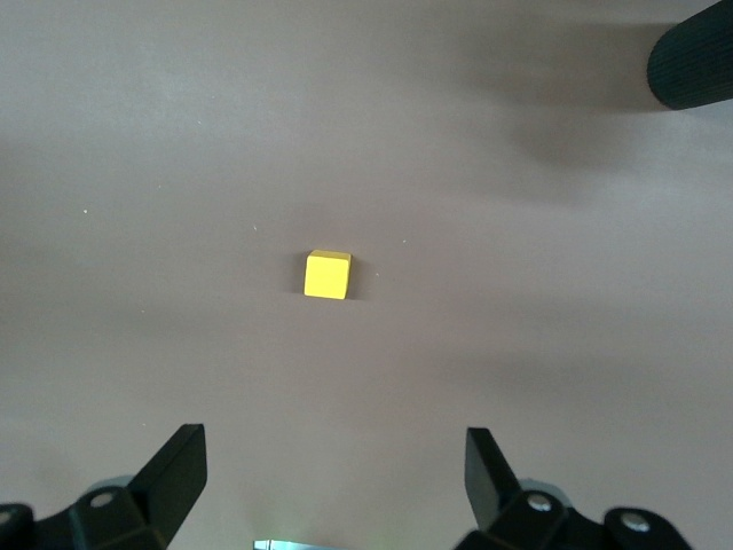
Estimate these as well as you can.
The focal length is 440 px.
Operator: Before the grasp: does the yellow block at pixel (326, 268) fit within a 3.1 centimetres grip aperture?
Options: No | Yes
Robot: No
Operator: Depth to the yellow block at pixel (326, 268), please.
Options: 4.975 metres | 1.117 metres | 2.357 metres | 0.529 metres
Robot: 0.529 metres
